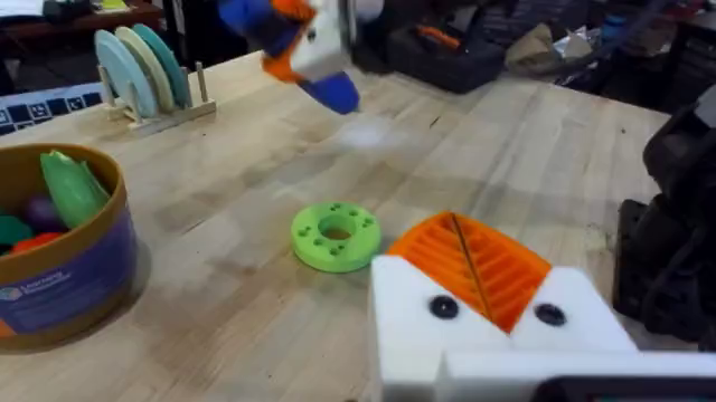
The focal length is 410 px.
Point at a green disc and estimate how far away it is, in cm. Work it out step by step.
Pixel: (333, 227)
Opposite edges: (292, 238), (379, 238)
Apparent size = 379 - 292 = 87 px
Real size ≈ 8.3 cm
Distance = focal length * real size / apparent size = 410 * 8.3 / 87 = 39.1 cm
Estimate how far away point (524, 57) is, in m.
1.434
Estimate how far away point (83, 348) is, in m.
0.297
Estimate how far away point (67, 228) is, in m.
0.321
